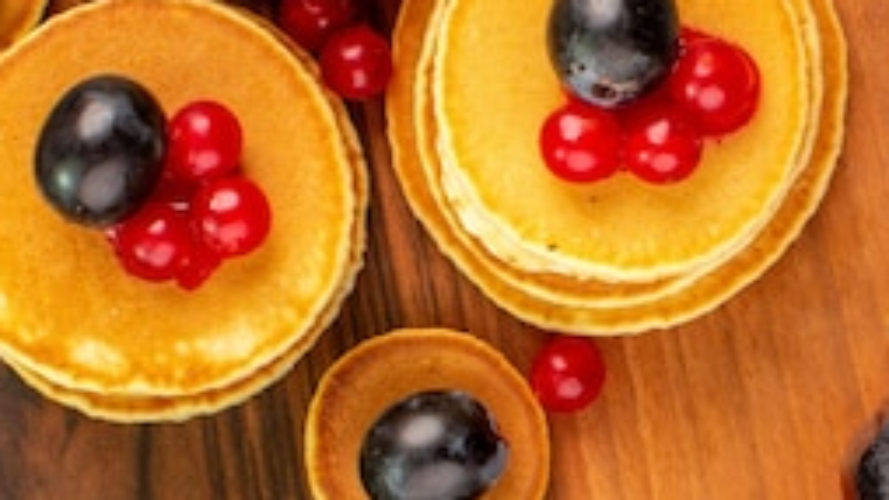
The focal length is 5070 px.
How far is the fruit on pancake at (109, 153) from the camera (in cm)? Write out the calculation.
Edges: (102, 75), (103, 231)
Real size ≈ 2.6 cm
Size in pixels = √((103 - 102)² + (231 - 75)²) = 156 px
Distance = focal length · real size / size in pixels = 5070 · 2.6 / 156 = 84.5 cm
